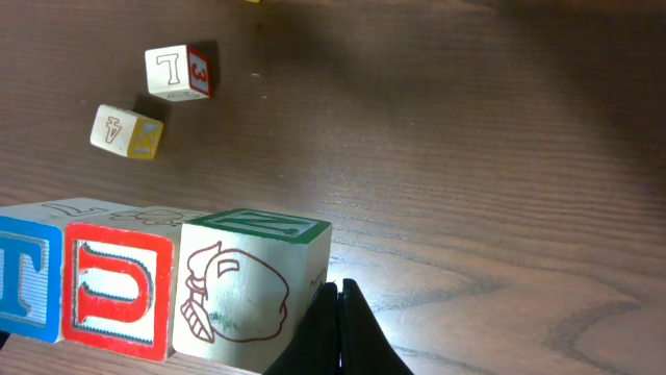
depth at point 563,311 = 0.220 m
distance camera to point 252,243 = 0.069 m
closer to viewer point 197,204 vs point 187,64 = point 187,64
farther from viewpoint point 227,85 vs point 162,355 = point 227,85
estimated depth of point 170,91 = 0.224 m
